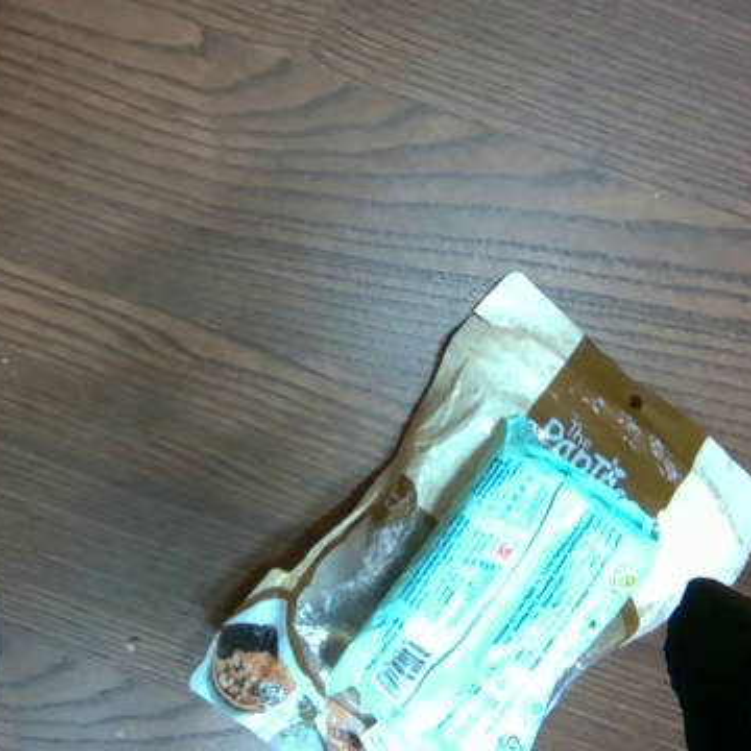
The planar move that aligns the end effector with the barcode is 0.037 m right and 0.139 m down.
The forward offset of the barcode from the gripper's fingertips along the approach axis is 0.110 m.
